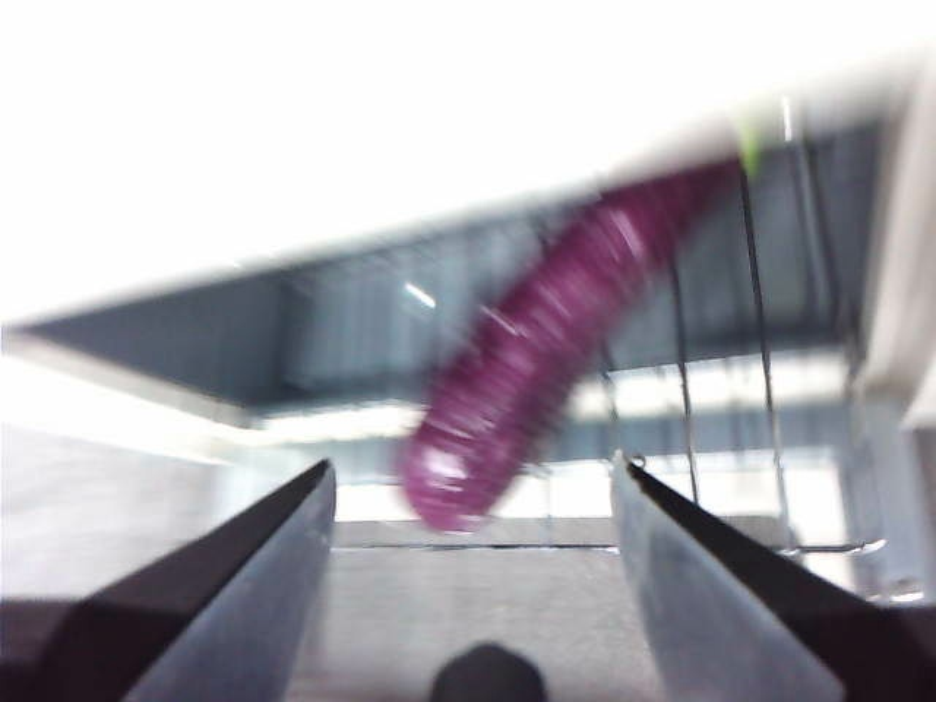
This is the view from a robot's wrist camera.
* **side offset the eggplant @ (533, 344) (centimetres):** right 1.5
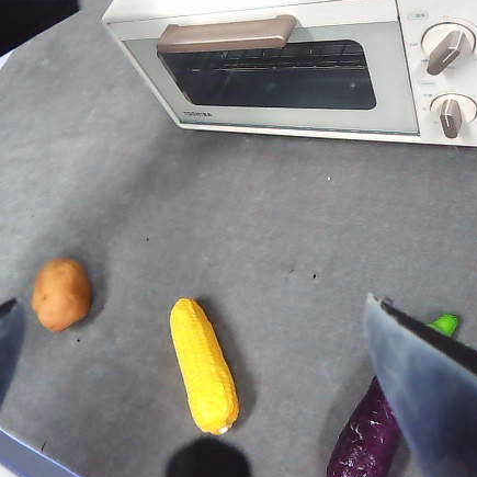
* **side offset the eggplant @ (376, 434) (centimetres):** right 12.9
